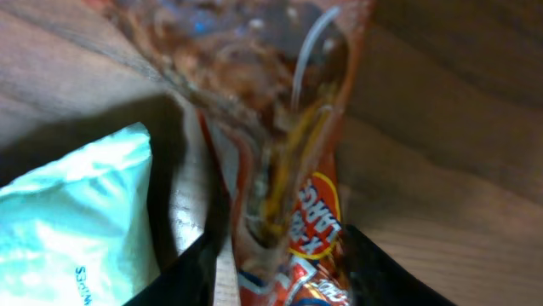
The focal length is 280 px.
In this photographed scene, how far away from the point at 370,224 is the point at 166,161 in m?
0.07

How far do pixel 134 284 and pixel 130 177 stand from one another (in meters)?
0.03

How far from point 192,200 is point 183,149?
1.8cm

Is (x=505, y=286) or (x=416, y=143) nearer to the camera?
(x=416, y=143)

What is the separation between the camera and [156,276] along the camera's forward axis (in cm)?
7.8

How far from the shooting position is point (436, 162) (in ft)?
0.30

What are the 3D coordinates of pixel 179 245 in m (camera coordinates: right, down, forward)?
(-0.031, 0.032, 0.094)

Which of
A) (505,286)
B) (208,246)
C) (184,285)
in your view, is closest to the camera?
(184,285)

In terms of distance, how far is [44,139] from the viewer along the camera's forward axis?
2.88 inches

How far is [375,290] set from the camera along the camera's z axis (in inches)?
2.43

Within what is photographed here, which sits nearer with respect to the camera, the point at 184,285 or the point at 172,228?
the point at 184,285

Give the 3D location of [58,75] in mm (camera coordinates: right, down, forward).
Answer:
(-53, -19, 67)

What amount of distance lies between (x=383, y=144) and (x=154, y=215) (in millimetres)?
76

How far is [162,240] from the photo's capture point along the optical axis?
9.2cm

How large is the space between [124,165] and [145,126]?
0.01m

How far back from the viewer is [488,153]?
0.09 m

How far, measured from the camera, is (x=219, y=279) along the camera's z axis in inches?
4.05

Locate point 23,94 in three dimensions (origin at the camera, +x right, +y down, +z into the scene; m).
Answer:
(-0.062, -0.015, 0.068)

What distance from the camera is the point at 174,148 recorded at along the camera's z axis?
79 mm

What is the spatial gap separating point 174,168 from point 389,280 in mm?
63

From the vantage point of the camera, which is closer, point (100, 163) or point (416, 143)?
point (100, 163)

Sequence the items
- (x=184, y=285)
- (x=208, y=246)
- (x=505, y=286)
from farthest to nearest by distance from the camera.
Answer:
(x=505, y=286) → (x=208, y=246) → (x=184, y=285)

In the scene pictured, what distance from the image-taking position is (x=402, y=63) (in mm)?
76
